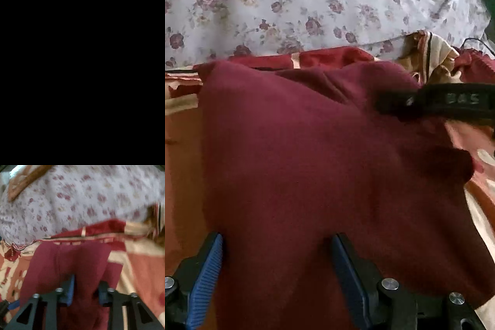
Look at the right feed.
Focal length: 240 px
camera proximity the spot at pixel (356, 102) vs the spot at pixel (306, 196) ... The spot at pixel (306, 196)
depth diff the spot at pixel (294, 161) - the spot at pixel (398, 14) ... -24.7 cm
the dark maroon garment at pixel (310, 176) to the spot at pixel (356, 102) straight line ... 8.8 cm
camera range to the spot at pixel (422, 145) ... 17.3 cm
